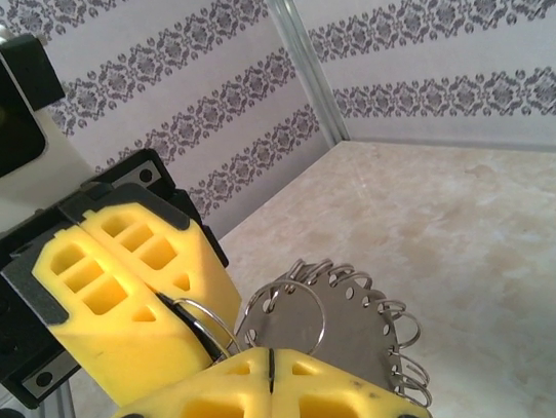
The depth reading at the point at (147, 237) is 13.0 cm.
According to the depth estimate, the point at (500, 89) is 60.1 cm from the camera.
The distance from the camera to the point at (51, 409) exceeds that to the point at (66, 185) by 43.1 cm.
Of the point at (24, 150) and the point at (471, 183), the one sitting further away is the point at (471, 183).
